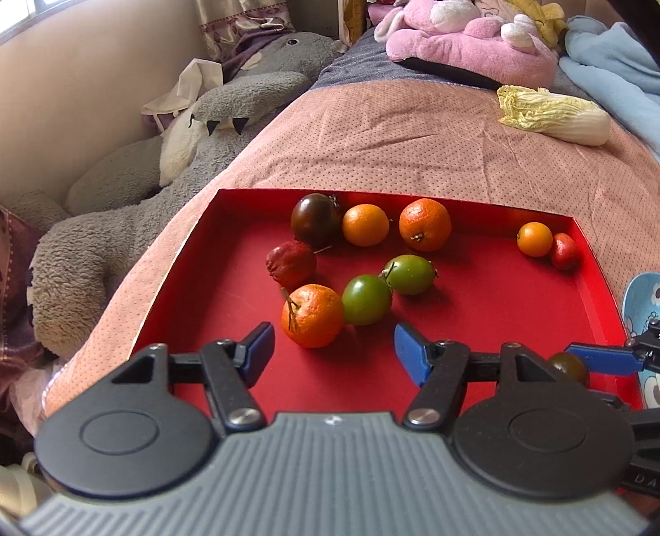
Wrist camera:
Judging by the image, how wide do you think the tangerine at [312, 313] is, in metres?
0.037m.
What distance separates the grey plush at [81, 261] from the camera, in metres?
0.445m.
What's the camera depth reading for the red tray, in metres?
0.209m.
